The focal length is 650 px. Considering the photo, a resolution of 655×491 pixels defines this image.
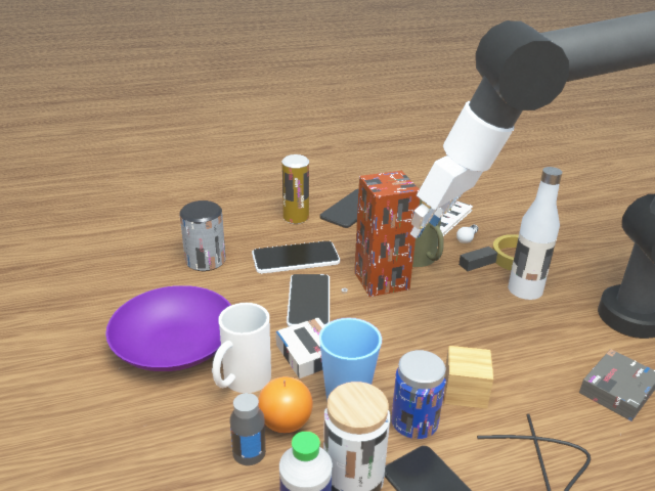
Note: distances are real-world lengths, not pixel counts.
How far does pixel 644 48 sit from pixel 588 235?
1.961ft

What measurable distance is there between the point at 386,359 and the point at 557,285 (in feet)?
1.234

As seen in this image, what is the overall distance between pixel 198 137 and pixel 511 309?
0.951 meters

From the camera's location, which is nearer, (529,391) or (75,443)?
(75,443)

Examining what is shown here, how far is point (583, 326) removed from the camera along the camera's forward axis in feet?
3.467

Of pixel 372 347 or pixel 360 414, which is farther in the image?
pixel 372 347

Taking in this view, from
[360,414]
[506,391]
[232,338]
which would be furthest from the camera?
[506,391]

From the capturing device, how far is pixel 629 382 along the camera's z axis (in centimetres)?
91.2

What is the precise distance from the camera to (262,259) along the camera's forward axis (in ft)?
3.903

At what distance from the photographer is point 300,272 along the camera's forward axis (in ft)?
3.841

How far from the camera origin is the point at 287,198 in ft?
4.212

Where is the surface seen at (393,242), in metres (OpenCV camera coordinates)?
(0.109, -0.004, 1.066)

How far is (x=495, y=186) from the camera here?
1.472 m

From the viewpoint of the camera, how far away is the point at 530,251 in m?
1.068

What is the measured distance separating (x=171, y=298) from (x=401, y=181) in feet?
1.381

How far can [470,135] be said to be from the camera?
31.57 inches

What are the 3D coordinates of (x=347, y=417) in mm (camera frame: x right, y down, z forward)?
(22, 188, 706)
